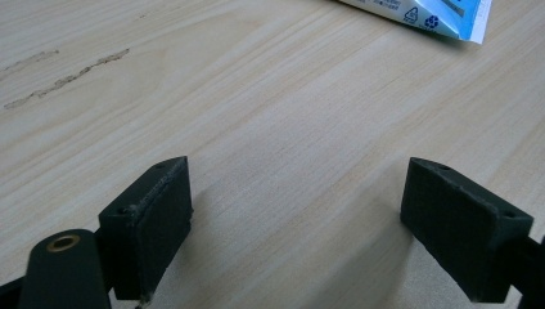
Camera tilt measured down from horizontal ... 62°
